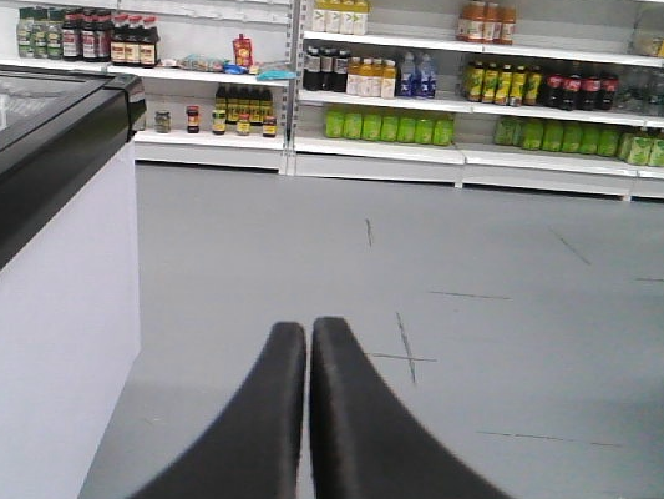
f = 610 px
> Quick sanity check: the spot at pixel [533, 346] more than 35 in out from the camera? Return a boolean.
true
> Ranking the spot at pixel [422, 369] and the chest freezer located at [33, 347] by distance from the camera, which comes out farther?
The spot at pixel [422, 369] is further away.
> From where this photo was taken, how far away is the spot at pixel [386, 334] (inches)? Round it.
Looks like 73 in.
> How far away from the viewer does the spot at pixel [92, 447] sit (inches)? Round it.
Roughly 34 in from the viewpoint.
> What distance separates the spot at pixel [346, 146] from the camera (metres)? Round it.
It's about 3.15 m away.
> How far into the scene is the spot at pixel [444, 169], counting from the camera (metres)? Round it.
Close to 3.15 m.
